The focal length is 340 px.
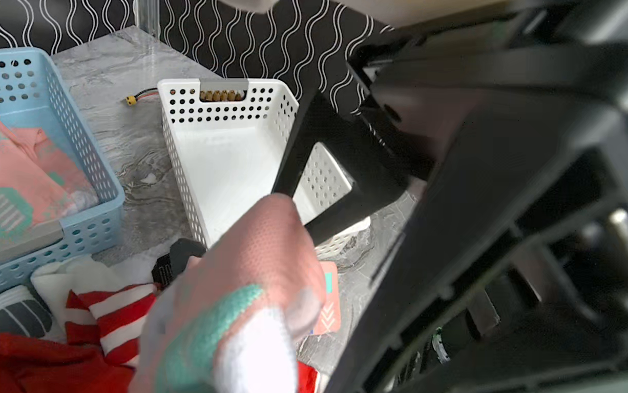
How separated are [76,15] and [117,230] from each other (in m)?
0.48

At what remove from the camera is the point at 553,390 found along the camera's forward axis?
9.2 centimetres

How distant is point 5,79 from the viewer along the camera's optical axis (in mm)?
423

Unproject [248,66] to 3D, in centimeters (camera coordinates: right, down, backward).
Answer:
(-14.1, -25.2, -71.9)

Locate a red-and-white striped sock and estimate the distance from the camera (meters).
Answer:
(112, 312), 0.289 meters

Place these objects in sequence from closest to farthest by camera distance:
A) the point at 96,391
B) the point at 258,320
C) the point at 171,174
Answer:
the point at 258,320 < the point at 96,391 < the point at 171,174

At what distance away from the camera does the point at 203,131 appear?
55.8 centimetres

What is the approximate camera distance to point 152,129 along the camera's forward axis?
0.53 meters

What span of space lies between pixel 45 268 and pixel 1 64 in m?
0.29

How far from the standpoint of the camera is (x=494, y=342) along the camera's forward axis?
0.302 ft

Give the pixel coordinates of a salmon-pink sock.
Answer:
(234, 296)

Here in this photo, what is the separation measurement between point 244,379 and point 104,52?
722 mm

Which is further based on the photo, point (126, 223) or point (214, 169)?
point (214, 169)

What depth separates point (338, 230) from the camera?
0.18 meters

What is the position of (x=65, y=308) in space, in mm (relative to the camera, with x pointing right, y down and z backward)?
(-232, 97, -290)

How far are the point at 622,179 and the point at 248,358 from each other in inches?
3.03

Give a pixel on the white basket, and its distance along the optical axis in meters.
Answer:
[229,88], 0.541 meters

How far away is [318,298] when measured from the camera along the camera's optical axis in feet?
0.37

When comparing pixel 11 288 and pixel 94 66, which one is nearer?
pixel 11 288

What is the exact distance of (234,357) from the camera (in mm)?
75
